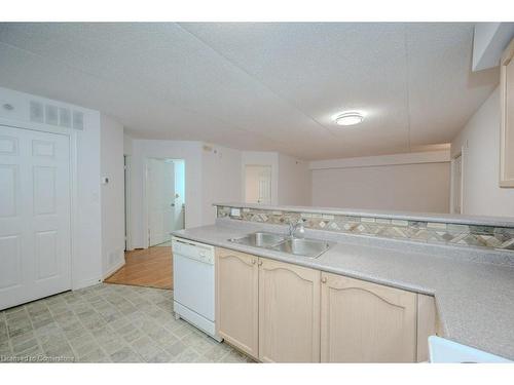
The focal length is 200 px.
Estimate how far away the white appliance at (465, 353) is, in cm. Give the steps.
Edges: (429, 360), (513, 360)
Physical size ≈ 23.9 cm
Size in the image = 513 - 429 = 84 px
Depth = focal length · physical size / size in the image = 200 · 23.9 / 84 = 56.9 cm
